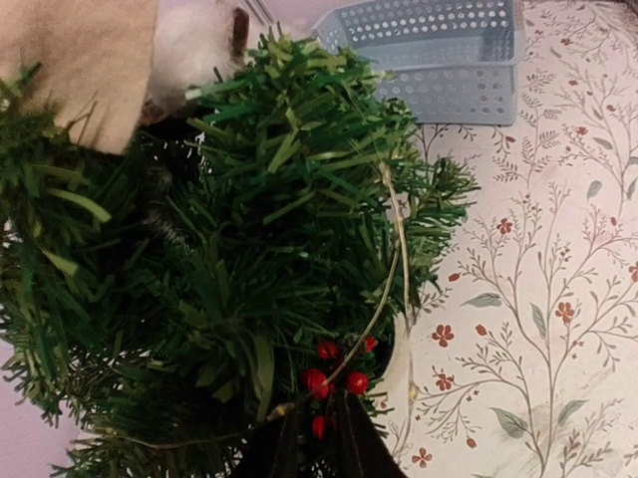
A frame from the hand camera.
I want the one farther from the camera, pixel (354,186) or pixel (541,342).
pixel (541,342)

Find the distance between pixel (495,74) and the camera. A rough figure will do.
around 25 cm

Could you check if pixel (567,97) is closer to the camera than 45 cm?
yes

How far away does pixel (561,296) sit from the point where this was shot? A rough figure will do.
around 20 cm

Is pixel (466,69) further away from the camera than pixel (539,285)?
yes

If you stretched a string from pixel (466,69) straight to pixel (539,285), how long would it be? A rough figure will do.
around 19 cm

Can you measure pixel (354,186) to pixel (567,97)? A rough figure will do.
around 35 cm

